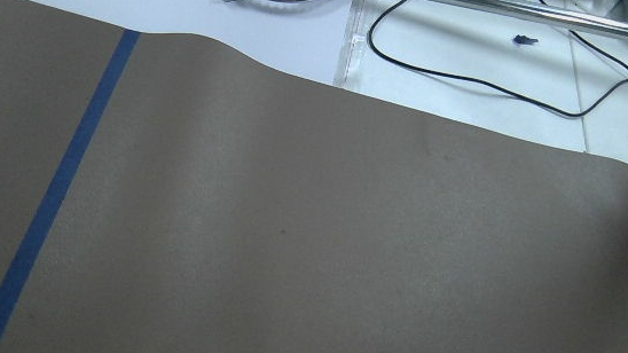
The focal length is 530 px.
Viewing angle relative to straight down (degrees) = 36
